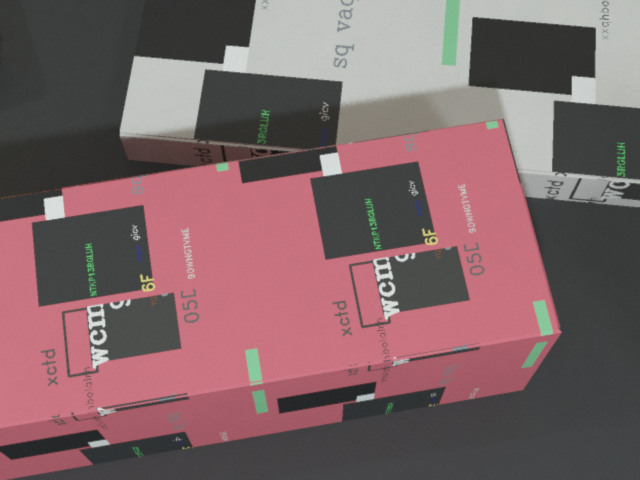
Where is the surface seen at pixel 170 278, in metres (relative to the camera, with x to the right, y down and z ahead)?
(-0.045, 0.012, 0.335)

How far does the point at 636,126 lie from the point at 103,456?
8.89 inches

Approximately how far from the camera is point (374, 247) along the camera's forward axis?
0.339 m

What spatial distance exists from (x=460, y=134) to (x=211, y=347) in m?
0.105

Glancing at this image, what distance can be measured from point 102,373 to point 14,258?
0.154 feet

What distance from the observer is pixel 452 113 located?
41.2 cm

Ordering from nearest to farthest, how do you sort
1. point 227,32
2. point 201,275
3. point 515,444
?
1. point 201,275
2. point 515,444
3. point 227,32

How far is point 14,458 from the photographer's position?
355mm

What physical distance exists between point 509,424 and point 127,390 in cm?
14.1

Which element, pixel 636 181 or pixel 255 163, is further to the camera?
pixel 636 181

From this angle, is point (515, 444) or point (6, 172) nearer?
point (515, 444)

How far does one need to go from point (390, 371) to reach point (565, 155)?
120 millimetres

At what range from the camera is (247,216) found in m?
0.343

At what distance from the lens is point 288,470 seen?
0.383 meters

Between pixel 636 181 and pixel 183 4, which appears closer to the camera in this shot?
pixel 636 181

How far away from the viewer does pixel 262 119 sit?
411 millimetres

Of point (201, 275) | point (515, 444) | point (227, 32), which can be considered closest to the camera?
point (201, 275)

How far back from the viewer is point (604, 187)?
16.05 inches

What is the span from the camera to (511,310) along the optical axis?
33.1 centimetres

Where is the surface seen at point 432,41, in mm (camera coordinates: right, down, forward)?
(43, -76, 424)

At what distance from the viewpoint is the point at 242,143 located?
0.407 meters

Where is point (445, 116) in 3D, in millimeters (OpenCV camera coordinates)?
(47, -46, 411)
